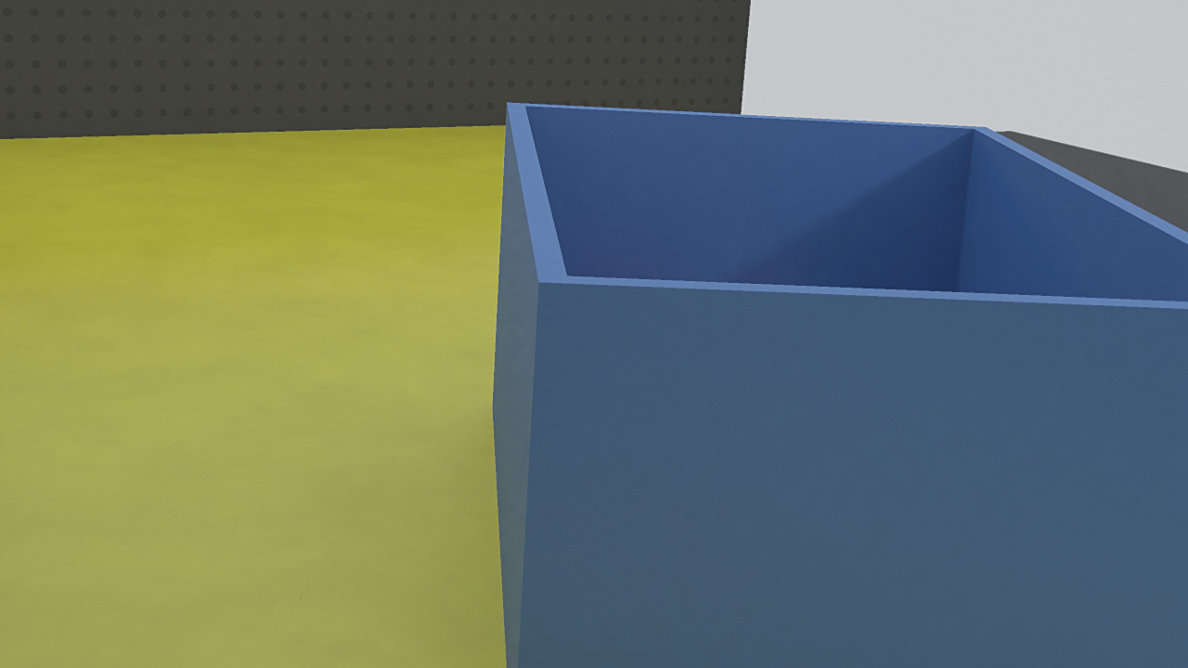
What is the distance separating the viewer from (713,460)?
52.8cm

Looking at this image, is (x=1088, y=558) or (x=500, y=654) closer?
(x=1088, y=558)

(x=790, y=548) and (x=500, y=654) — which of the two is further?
(x=500, y=654)

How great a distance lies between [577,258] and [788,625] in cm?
37.5

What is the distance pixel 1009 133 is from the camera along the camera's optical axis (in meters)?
6.956

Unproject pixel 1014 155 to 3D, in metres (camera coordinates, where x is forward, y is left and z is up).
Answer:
(0.820, -0.209, 0.089)

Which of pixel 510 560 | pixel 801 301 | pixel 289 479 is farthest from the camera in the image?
pixel 289 479

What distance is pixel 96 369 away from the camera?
3.078ft

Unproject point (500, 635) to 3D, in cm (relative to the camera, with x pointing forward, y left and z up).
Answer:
(65.0, 3.7, -11.9)

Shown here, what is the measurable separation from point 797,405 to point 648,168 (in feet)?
1.217

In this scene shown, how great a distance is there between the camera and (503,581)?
68.1 centimetres

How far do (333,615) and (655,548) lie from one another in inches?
7.07

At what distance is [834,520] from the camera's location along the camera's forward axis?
0.538 meters

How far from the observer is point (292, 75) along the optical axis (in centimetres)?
173.2

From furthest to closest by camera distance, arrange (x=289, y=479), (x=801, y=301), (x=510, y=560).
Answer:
(x=289, y=479), (x=510, y=560), (x=801, y=301)

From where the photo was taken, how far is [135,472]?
79.1cm

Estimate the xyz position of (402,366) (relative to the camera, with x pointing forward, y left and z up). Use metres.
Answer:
(0.981, 0.114, -0.019)

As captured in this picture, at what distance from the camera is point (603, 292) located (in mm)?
510

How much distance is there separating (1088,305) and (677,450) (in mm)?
138

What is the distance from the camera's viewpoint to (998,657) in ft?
1.825

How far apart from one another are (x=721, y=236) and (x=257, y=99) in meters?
0.949

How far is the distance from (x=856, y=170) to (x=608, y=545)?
0.409m

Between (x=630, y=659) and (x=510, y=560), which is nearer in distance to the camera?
(x=630, y=659)
